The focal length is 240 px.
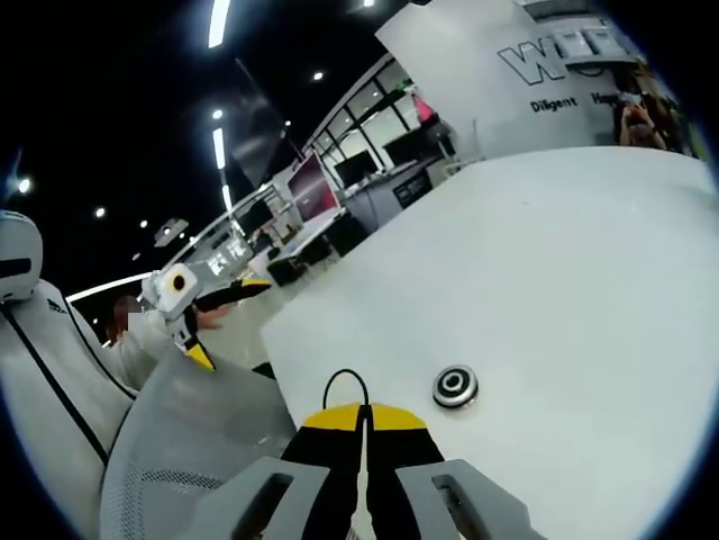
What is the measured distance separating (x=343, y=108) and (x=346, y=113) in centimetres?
11.4

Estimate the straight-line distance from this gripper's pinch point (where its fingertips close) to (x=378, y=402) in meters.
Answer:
0.13

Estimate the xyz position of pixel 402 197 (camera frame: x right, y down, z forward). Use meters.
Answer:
(0.378, -0.830, 2.099)

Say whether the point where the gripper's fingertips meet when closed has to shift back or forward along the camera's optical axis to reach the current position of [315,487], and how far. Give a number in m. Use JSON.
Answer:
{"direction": "back", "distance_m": 0.082}

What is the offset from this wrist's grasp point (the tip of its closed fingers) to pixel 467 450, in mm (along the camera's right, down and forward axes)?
(81, 71, 19)

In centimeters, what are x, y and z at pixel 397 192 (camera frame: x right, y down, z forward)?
(32.1, -86.0, 206.5)

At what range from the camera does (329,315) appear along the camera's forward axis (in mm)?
466

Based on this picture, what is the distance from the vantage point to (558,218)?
0.30 meters

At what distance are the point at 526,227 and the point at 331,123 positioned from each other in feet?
15.33

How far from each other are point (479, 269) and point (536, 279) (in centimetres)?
9.8

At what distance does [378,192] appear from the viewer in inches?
84.74

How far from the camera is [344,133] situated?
381.0 centimetres

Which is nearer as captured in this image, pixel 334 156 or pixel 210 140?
pixel 210 140

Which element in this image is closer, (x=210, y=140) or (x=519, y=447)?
(x=519, y=447)

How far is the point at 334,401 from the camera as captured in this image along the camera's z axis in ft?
0.89

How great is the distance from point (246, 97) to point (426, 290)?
78.1 cm

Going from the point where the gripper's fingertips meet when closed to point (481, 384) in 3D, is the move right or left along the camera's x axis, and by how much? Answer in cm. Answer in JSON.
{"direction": "right", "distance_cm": 10.7}

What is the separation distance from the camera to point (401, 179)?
2034mm

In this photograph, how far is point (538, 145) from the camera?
139.6 cm

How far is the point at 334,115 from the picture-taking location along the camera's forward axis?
11.236ft

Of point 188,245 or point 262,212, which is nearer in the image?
point 262,212

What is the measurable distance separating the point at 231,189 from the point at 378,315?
500.5cm

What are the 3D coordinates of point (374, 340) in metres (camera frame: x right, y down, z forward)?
(0.017, 0.077, 0.331)

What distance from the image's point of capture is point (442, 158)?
210.3cm

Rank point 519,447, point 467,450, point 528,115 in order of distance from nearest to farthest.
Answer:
point 519,447 < point 467,450 < point 528,115

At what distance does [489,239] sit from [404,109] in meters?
3.42

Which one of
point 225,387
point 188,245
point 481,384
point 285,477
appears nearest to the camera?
point 285,477
